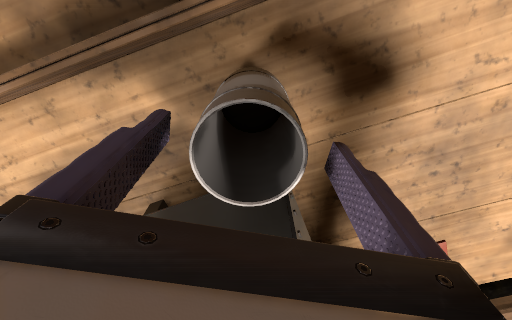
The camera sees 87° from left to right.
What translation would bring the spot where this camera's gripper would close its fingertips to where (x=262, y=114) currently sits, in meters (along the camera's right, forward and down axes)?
(0.011, 0.114, -0.039)

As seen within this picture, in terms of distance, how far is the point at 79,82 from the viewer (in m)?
0.306

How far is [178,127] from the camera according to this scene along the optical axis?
32.9 centimetres

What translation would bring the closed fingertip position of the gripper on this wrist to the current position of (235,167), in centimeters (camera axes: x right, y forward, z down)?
(-1.5, 3.4, 2.1)

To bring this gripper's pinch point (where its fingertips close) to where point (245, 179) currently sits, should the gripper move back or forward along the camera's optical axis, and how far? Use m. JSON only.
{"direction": "forward", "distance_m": 0.020}

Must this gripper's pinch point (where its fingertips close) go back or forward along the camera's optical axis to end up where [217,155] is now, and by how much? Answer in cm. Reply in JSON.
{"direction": "forward", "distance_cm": 3.0}

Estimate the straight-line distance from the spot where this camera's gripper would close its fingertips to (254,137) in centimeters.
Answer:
10.9

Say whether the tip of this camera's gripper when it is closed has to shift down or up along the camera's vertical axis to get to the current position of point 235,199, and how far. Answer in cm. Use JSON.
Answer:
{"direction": "down", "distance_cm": 4.4}

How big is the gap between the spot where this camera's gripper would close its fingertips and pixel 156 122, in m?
0.070

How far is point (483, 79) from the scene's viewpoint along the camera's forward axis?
304 millimetres

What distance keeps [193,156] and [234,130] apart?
0.142 metres

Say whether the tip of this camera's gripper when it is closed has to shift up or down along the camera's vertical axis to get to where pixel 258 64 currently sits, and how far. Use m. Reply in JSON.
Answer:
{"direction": "up", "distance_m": 0.090}

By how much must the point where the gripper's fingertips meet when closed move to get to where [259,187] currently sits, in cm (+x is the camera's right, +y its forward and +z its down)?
(0.6, 0.7, 3.6)

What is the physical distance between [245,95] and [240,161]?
96mm

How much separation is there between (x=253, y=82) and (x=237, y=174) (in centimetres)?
7.7

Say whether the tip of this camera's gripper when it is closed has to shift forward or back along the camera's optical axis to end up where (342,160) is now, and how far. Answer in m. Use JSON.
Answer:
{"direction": "back", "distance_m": 0.026}

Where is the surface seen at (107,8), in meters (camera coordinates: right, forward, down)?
(-0.150, 0.274, -0.153)

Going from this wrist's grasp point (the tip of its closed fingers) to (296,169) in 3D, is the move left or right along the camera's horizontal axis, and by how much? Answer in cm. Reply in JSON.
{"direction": "right", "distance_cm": 3.3}

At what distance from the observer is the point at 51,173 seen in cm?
35.7

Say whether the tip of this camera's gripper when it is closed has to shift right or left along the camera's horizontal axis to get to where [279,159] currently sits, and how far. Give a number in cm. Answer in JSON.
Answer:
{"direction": "right", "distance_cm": 2.4}
